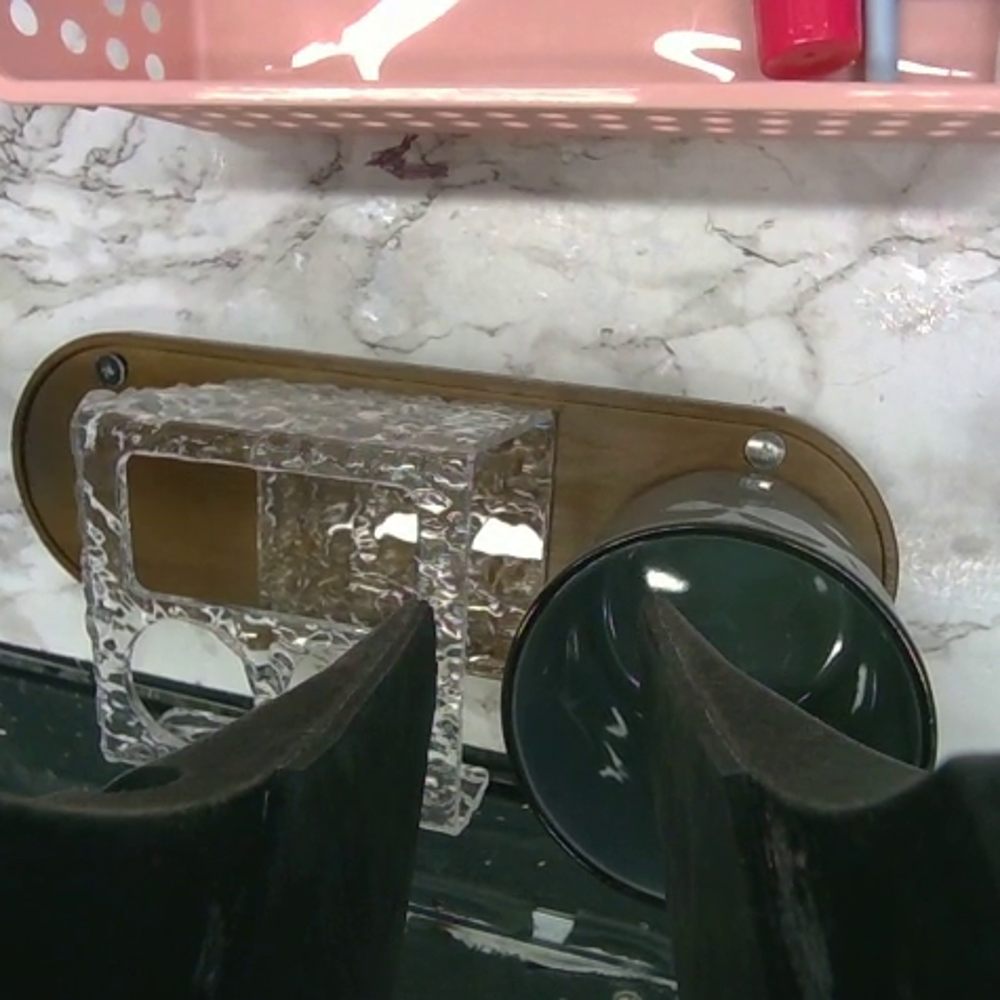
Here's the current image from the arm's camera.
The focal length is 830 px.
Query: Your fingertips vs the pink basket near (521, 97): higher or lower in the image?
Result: lower
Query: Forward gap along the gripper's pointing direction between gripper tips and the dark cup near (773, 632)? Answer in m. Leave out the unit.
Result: 0.049
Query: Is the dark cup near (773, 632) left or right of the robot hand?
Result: right
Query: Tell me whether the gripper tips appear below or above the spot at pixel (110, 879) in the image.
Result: above
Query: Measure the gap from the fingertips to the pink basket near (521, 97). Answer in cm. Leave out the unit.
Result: 11.6
